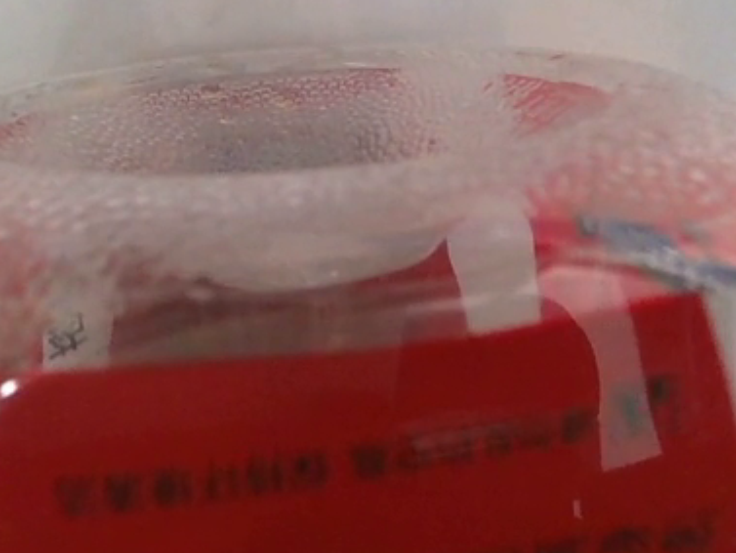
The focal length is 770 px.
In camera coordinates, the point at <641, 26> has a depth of twelve centimetres.
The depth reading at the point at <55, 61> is nine centimetres.
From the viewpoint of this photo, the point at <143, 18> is nine centimetres away.
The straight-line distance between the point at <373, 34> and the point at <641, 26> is five centimetres.
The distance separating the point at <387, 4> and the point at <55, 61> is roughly four centimetres.
